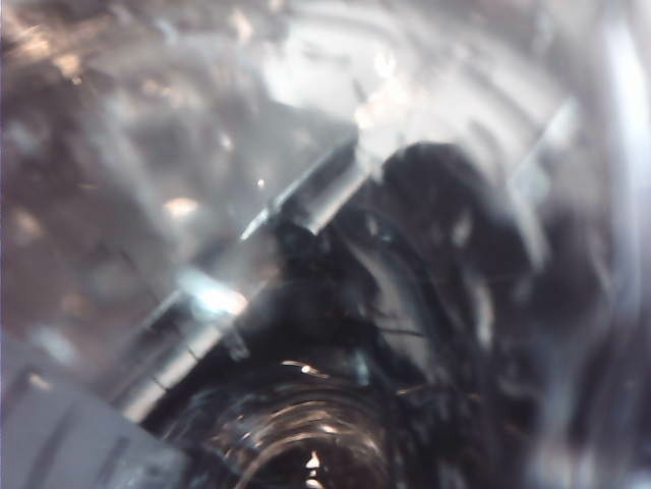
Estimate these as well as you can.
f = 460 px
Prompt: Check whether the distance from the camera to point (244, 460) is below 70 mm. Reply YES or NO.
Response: NO

